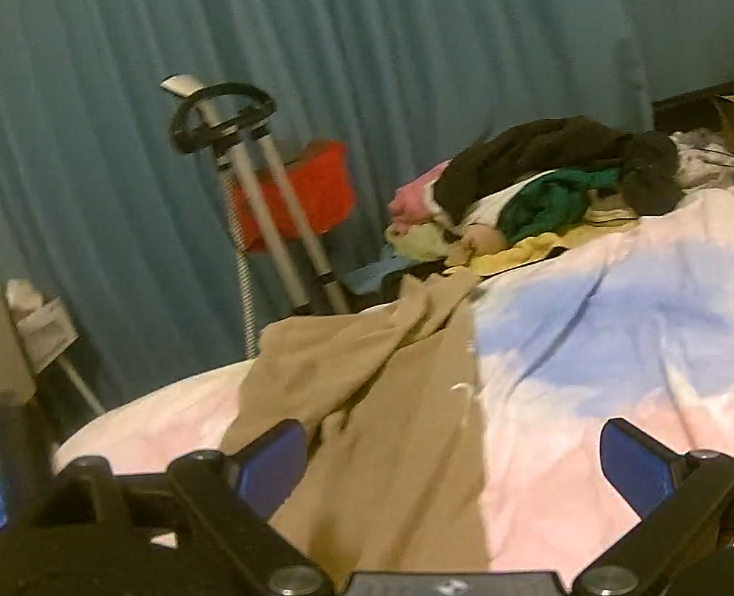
Looking at this photo, what's the depth of point 518,316? No need to be exact.
Somewhere near 0.51m.
Need depth of point 98,267 from the camera. No need to be exact.
The camera is 1.75m from point 98,267.
How far does the camera sit from point 335,76? No need to be exact.
The camera is 1.50m from point 335,76.
Given point 281,152 and point 655,155, return the one closer to the camera.
Point 655,155 is closer to the camera.
What's the camera's distance to point 678,362? No need to be exact.
It's roughly 0.36m from the lens.
